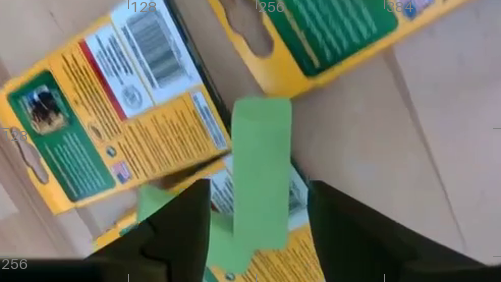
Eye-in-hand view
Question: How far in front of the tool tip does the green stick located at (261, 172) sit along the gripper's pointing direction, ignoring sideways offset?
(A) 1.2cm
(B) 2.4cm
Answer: (A) 1.2cm

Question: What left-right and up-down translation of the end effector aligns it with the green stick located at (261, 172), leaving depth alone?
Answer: right: 0.1cm, then up: 0.2cm

